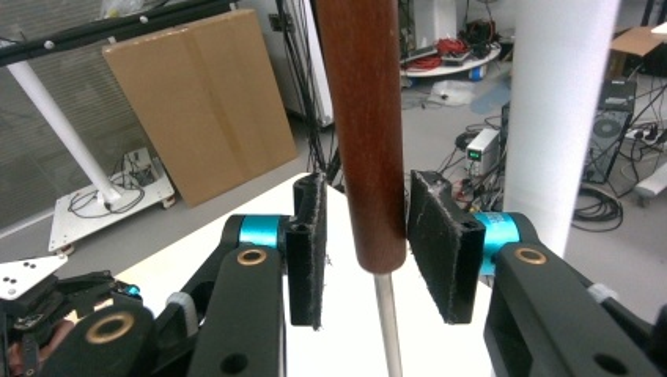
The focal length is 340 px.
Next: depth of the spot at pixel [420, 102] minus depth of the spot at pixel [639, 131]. 0.89 m
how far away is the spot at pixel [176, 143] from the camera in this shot 1.78 m
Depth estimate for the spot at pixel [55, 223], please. 1.97 m
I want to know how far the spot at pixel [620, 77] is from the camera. 2.00 m
